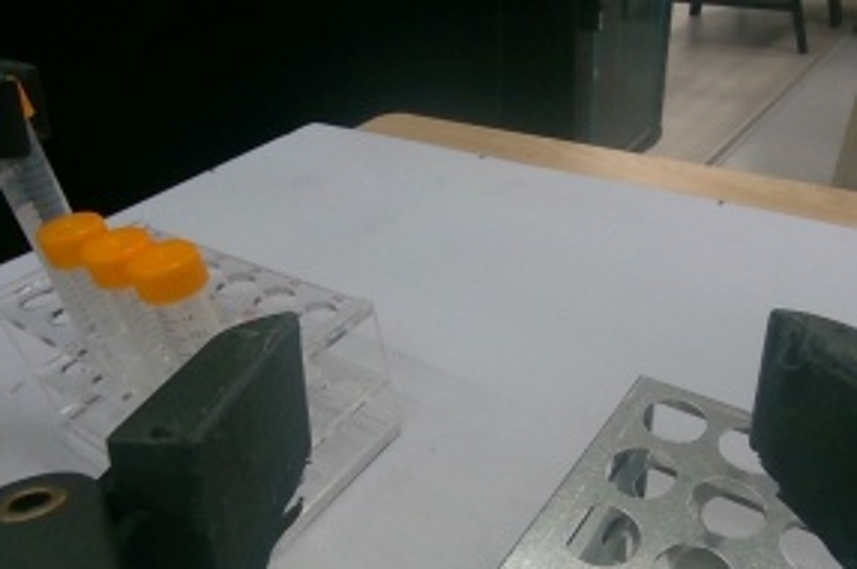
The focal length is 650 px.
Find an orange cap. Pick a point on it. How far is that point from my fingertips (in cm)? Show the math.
Where the fingertips would meet: pixel (536, 397), depth ≈ 11.2 cm
Orange cap: pixel (166, 268), depth ≈ 18.7 cm
Forward = object depth − fingertip depth = 18.7 − 11.2 = 7.5 cm
Right of the fingertips ≈ -10.1 cm
Down from the fingertips ≈ -3.3 cm
Total distance = √(forward² + right² + down²) = √(7.5² + (-10.1)² + (-3.3)²) = 13.0 cm
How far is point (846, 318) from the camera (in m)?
0.34
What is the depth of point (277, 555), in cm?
25.0
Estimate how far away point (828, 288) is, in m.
0.36
